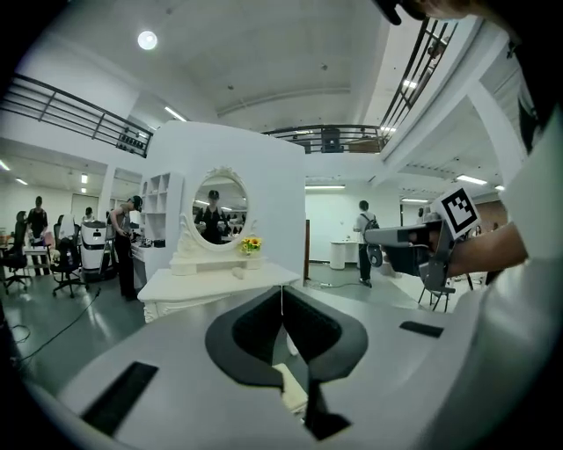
**Question:** What is the depth value of the spot at pixel (380, 142)?
**Answer:** About 274 centimeters

**Question:** Camera-to-spot at pixel (318, 230) range?
**Answer:** About 416 centimeters

**Question:** Which is closest to the camera between the spot at pixel (338, 277) and the spot at pixel (323, 253)?
**Answer:** The spot at pixel (338, 277)

**Question:** What is the distance between the camera and the spot at pixel (249, 209)?
**Answer:** About 115 centimeters

**Question:** Compute the depth of the spot at pixel (336, 203) in camera coordinates.
**Answer:** About 409 centimeters

**Question:** Let me know whether the spot at pixel (295, 108) is farther from the camera than 200 centimeters. Return a boolean.
**Answer:** True

